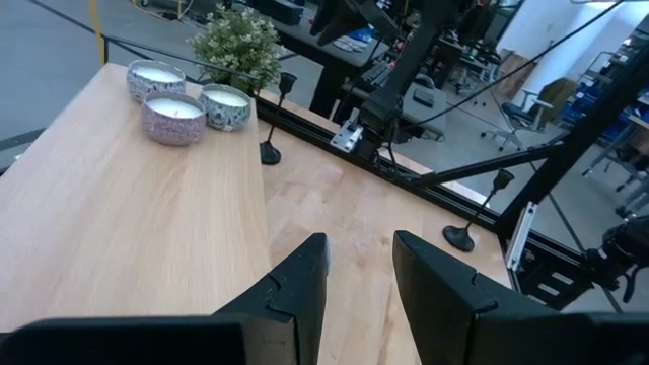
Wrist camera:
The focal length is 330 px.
### Is the patterned candle bowl @ 154,76 right of the gripper or left of it?
left

### How far from the camera would you say the patterned candle bowl @ 154,76 is, in cm?
36.9cm

